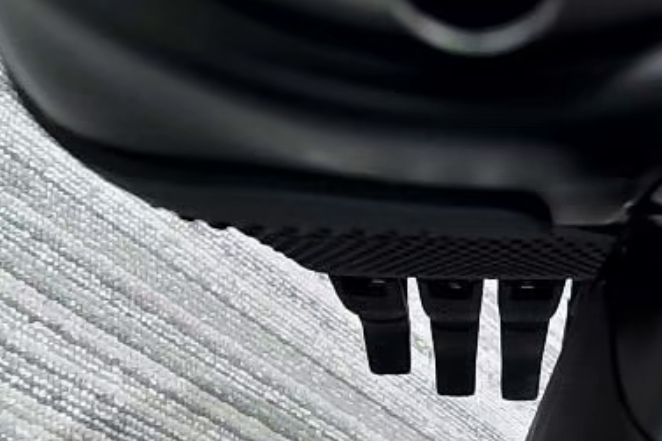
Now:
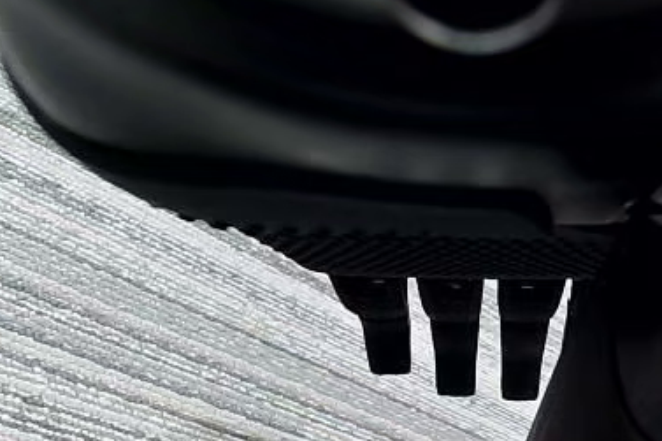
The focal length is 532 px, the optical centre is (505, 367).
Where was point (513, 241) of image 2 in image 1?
on the gripper
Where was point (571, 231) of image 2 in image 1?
on the gripper
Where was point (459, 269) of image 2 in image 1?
on the gripper
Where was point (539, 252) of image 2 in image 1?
on the gripper
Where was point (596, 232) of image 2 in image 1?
on the gripper
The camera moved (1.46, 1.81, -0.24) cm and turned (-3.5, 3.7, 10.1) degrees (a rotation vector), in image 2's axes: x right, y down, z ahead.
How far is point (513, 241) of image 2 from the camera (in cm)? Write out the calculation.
Same point in image 1: it moves with the camera, so can't triangulate
Depth by eye ≈ 7.2 cm
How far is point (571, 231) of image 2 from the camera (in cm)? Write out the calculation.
Same point in image 1: it moves with the camera, so can't triangulate
Depth by eye ≈ 6.6 cm
